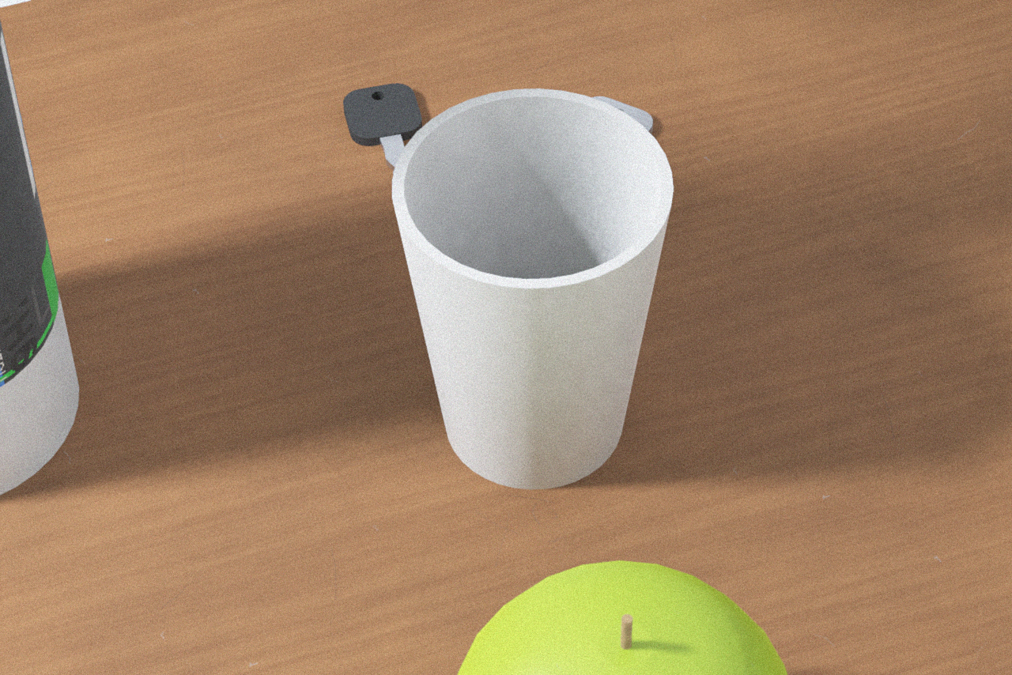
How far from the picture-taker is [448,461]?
0.693 meters

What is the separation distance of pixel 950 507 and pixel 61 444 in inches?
9.64

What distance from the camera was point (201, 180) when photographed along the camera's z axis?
0.767 meters

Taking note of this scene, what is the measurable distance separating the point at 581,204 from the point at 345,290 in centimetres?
9.4

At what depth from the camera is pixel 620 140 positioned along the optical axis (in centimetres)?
65.2

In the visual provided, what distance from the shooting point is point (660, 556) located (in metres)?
0.671

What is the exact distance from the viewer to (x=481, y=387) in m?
0.651

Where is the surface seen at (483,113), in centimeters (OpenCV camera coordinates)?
(-0.6, -5.8, 65.5)

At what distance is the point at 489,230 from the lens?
68.1 cm

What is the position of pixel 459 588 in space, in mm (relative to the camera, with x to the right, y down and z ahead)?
(-12, 66, 665)

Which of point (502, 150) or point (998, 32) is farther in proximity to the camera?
point (998, 32)

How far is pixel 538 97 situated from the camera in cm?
65.5

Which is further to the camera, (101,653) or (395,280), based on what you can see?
(395,280)

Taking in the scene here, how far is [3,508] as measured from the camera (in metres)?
0.684

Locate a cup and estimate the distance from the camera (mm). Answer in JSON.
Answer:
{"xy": [533, 218], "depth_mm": 682}

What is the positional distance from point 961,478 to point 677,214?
0.125 meters

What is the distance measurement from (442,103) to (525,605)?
25.0cm

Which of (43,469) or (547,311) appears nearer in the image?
(547,311)
